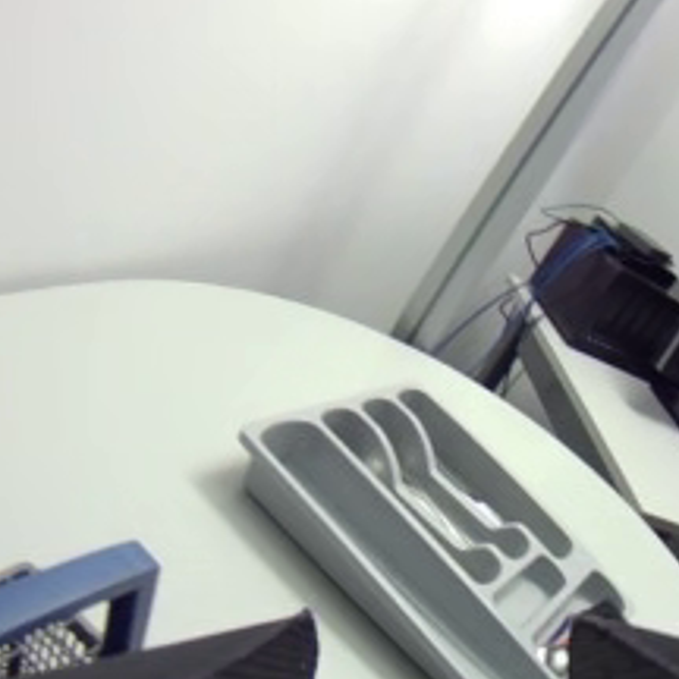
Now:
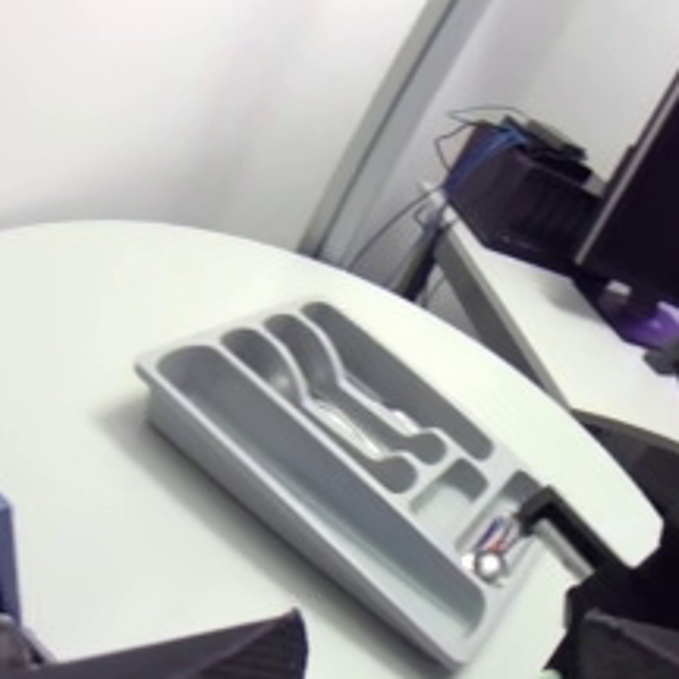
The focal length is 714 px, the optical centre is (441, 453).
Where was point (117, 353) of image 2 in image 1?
[221, 419]
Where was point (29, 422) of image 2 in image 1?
[131, 475]
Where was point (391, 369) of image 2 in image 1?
[480, 461]
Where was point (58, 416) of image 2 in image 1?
[159, 473]
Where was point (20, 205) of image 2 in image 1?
[128, 259]
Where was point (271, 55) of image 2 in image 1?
[380, 138]
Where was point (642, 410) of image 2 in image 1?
out of view
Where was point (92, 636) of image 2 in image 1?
out of view
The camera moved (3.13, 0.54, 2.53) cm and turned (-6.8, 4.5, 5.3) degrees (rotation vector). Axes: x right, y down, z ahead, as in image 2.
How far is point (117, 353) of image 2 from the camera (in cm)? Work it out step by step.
Match in image 1: (221, 419)
Lens distortion: too large to triangulate
Depth: about 62.3 cm
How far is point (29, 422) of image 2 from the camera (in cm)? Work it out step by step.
Match in image 1: (131, 475)
Lens distortion: too large to triangulate
Depth: about 50.9 cm
